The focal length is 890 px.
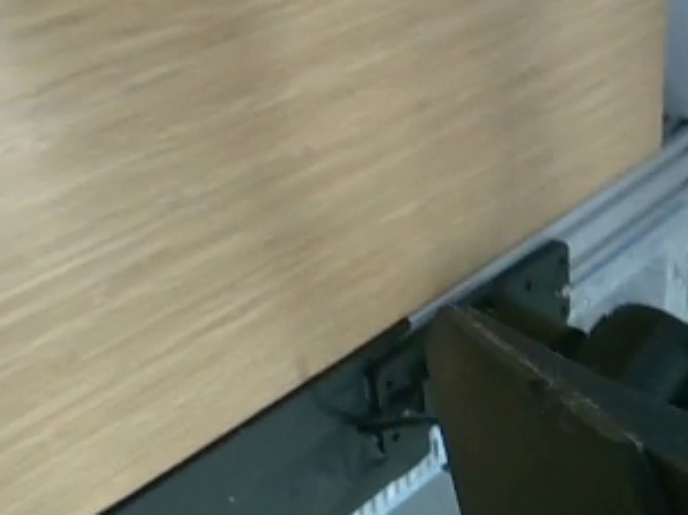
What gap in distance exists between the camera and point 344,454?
0.55 meters

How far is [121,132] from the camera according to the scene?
0.38 metres

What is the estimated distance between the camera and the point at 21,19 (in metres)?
0.33

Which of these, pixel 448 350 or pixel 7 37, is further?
pixel 7 37

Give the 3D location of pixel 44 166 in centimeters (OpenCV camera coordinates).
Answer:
(-12.5, -3.8, 35.7)

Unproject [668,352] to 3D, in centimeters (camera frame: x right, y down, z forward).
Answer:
(17.0, 5.0, 51.2)

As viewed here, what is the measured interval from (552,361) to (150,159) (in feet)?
1.00

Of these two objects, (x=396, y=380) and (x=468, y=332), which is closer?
(x=468, y=332)

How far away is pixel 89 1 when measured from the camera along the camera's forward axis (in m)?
0.35

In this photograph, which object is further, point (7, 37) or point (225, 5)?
point (225, 5)

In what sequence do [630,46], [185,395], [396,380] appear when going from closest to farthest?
1. [185,395]
2. [396,380]
3. [630,46]

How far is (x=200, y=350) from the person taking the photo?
0.45 meters

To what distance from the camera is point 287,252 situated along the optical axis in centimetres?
47.6

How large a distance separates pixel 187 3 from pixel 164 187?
0.276 ft

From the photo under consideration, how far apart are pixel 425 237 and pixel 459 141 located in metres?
0.06

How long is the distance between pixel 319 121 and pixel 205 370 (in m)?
0.14

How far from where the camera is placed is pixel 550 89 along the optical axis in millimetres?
614

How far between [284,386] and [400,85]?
180mm

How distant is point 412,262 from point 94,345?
0.728ft

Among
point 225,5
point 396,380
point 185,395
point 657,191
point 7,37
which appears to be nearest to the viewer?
point 7,37

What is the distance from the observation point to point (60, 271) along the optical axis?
1.237ft

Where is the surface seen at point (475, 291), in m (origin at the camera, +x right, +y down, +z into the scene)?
(0.083, 0.021, 0.604)

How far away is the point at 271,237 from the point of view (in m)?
0.46
